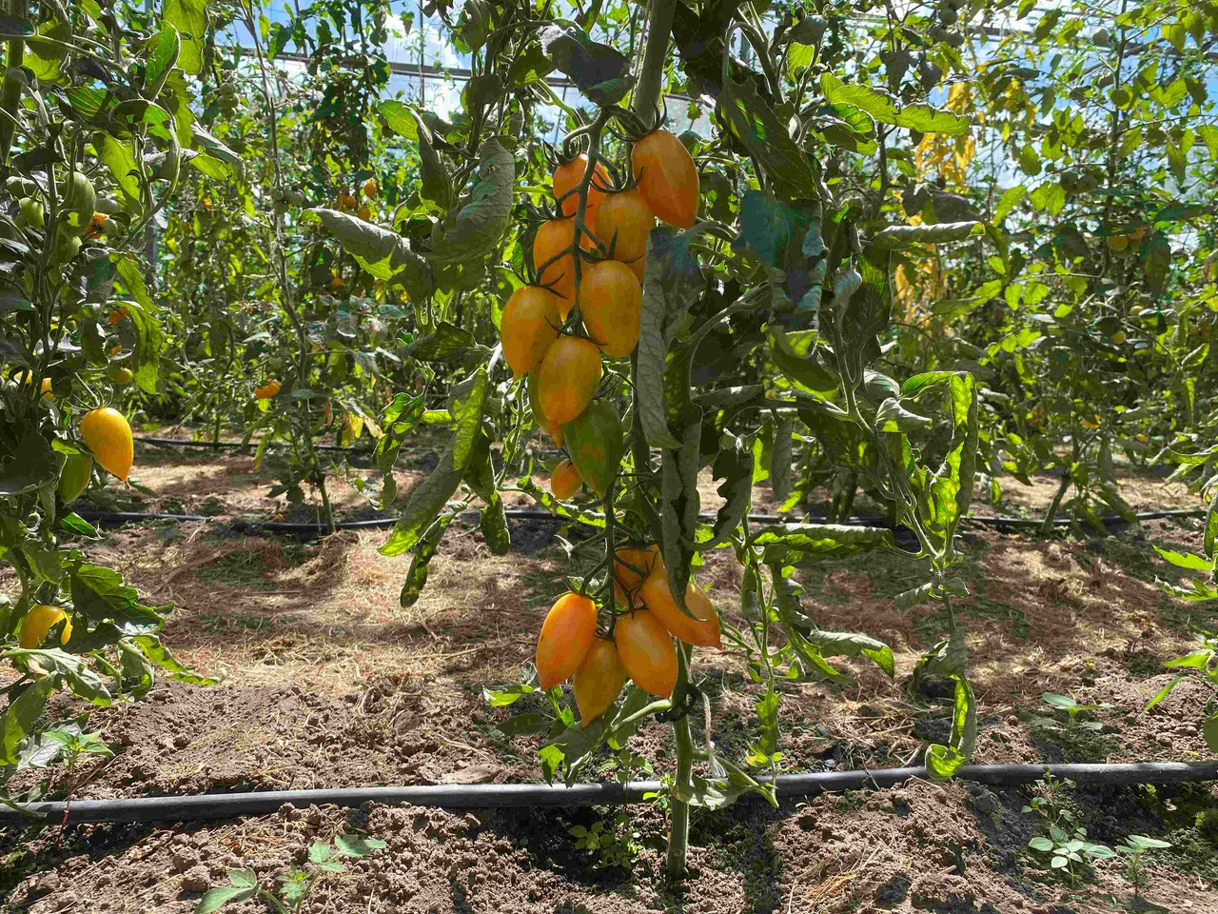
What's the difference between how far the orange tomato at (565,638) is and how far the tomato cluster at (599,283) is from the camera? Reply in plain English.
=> Around 14 cm, I think.
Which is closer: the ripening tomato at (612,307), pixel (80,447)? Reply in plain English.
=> The ripening tomato at (612,307) is closer.
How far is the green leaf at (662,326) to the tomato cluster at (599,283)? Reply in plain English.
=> roughly 5 cm
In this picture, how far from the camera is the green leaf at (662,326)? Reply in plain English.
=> 52 cm or so.
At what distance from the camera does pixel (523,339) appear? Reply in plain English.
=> Looks like 57 cm.
